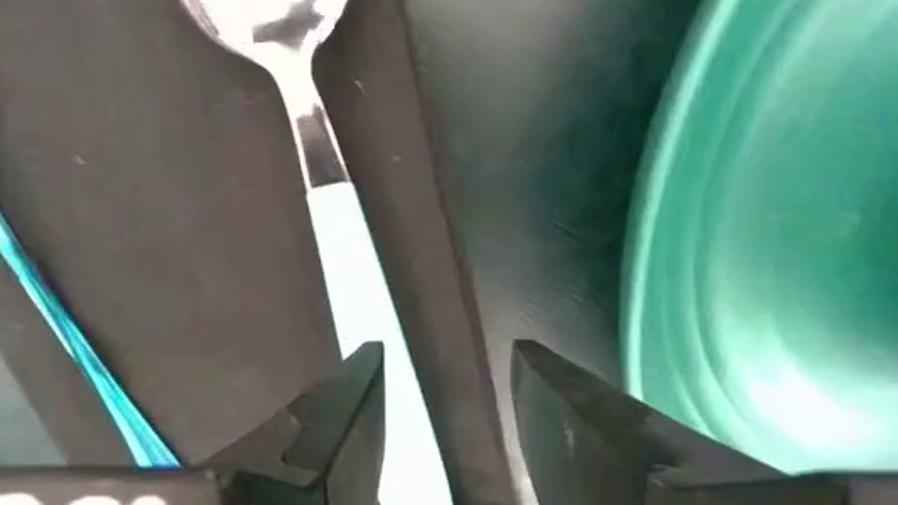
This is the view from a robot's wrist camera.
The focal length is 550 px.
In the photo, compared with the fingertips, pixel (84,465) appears lower.
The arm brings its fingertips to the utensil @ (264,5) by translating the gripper 4.0 centimeters to the left, 6.8 centimeters up and 2.8 centimeters forward.
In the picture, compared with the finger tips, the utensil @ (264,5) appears higher.
